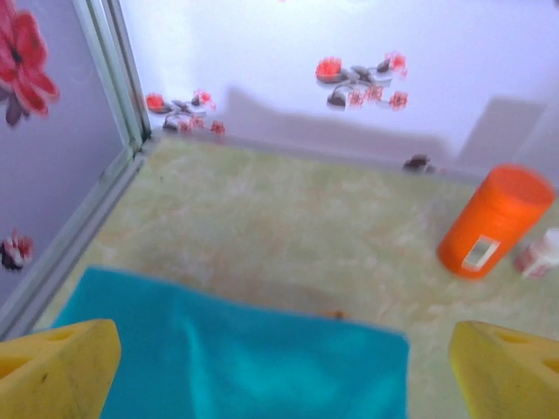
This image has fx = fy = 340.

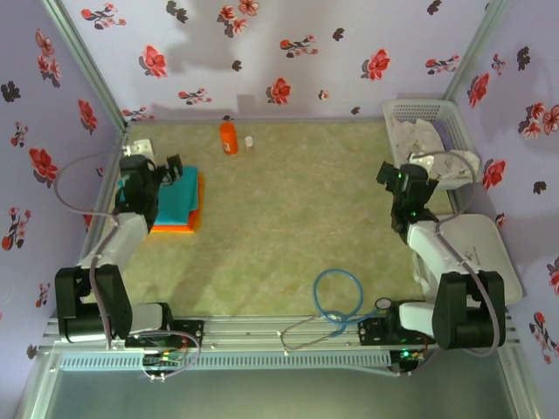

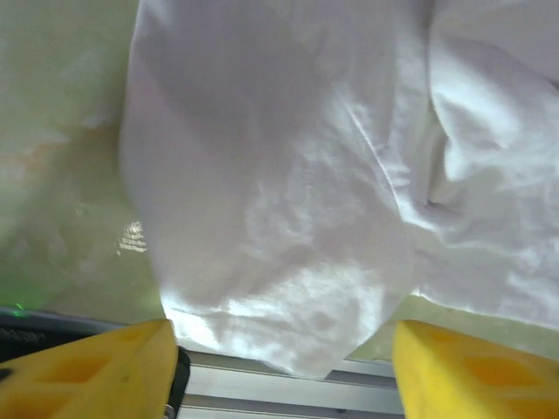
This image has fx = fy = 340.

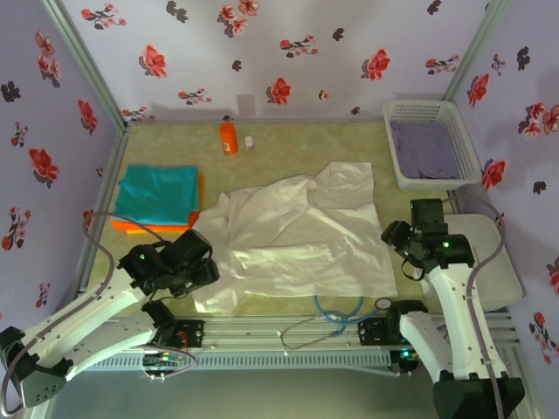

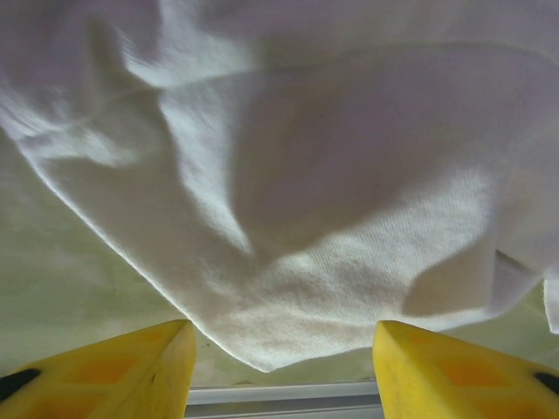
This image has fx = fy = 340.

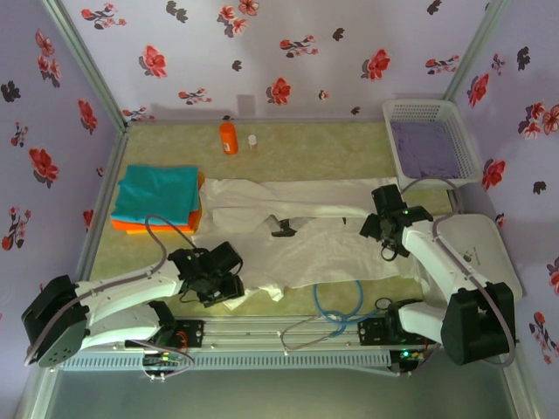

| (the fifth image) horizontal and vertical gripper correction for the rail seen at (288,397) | Right by 0.2cm / down by 5.5cm. |
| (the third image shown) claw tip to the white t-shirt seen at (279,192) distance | 9.5cm. |
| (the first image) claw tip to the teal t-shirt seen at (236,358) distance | 13.2cm. |
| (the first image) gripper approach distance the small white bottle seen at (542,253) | 19.6cm. |
